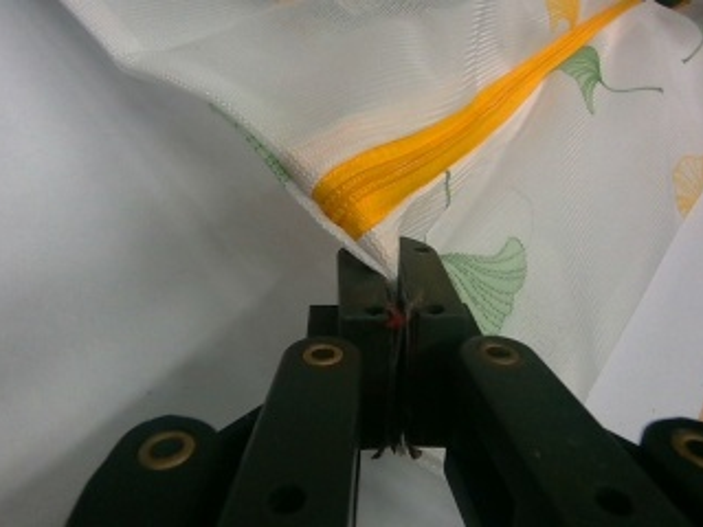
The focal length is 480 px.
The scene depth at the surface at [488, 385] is 6.5 cm.
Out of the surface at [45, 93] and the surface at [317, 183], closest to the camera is the surface at [317, 183].
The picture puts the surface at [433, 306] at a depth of 8.2 cm.
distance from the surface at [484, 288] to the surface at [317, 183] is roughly 8.2 cm
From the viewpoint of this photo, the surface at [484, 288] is 15.8 cm away.
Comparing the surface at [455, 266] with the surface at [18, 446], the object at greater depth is the surface at [455, 266].
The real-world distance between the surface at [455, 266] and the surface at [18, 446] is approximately 12.3 cm.
